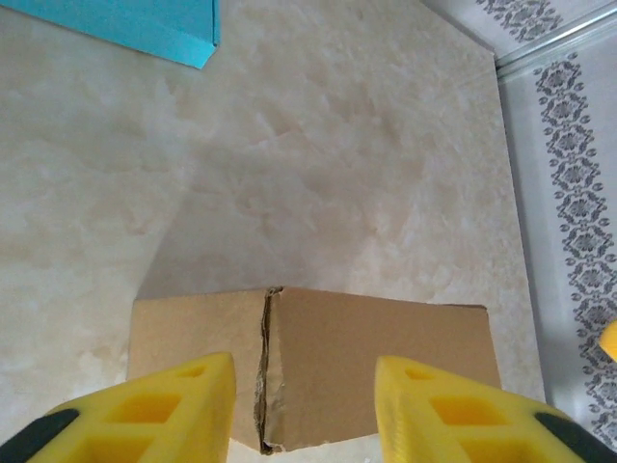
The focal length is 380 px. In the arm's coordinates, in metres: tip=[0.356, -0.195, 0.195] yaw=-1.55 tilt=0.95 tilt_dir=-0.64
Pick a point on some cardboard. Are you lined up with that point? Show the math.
Cardboard: pixel (305, 346)
Where the gripper would land, going straight down: (108, 345)
Offset right in the image ≈ 0.024 m
Offset up in the image ≈ 0.004 m
Image right, in the arm's axes = (cos(yaw), sin(yaw)) = (cos(-1.55), sin(-1.55)) = (0.021, -1.000)
Image up, in the arm's axes = (-sin(yaw), cos(yaw)) = (1.000, 0.021)
Move = offset right × image right + offset up × image up = 0.024 × (0.021, -1.000) + 0.004 × (1.000, 0.021) = (0.005, -0.024) m
New position = tip + move = (0.356, -0.195) + (0.005, -0.024) = (0.361, -0.219) m
Length of the move = √(0.005² + (-0.024)²) = 0.025 m
Lined up (within 0.02 m)? 0.025 ≥ 0.02, so no
